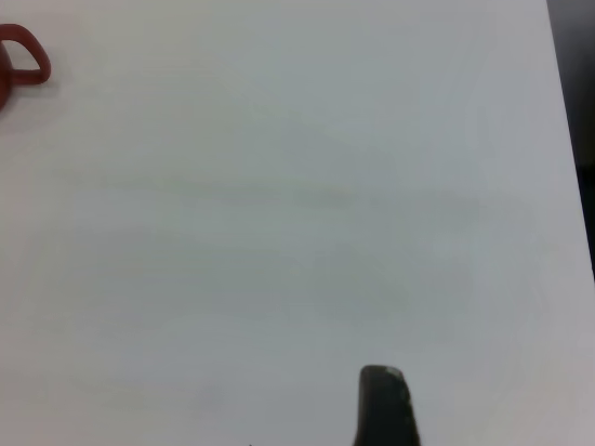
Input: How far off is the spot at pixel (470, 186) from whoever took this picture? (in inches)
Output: around 21.9 inches
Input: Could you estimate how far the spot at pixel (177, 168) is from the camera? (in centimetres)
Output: around 55.1 centimetres
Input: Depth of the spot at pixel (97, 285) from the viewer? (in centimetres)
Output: around 49.8 centimetres
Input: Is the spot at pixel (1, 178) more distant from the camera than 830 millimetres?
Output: no
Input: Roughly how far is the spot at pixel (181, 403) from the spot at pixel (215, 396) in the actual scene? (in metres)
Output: around 0.024 metres
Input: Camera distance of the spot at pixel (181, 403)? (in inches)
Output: around 18.1 inches
